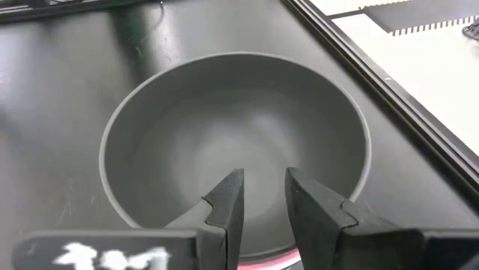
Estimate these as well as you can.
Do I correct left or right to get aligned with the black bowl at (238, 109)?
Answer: Left
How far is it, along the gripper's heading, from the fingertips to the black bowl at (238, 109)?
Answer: 3.6 in
